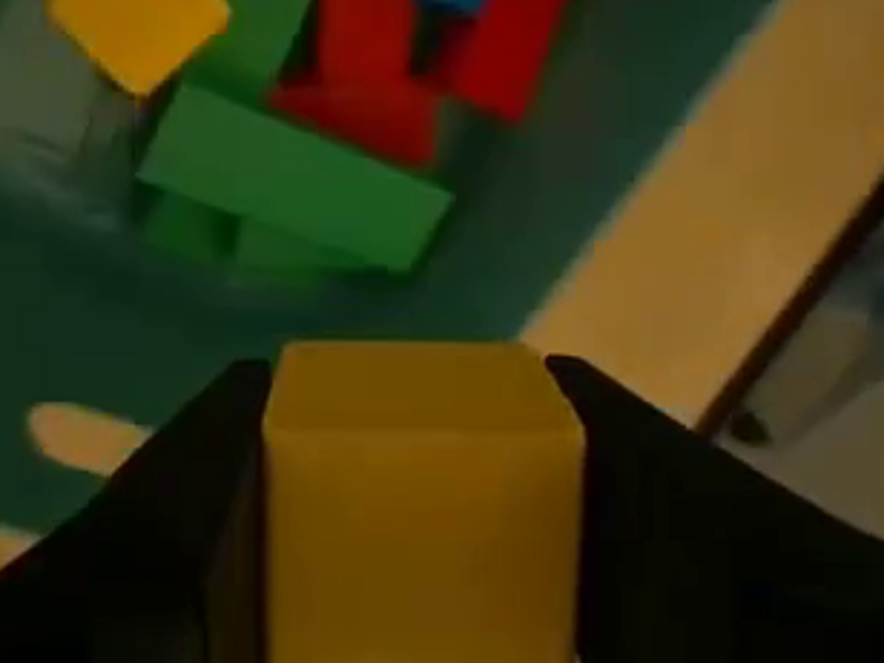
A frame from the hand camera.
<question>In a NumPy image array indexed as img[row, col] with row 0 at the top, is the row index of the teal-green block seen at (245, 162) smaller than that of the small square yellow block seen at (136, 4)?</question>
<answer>No</answer>
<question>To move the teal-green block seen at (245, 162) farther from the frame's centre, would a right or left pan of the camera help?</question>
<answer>Right</answer>
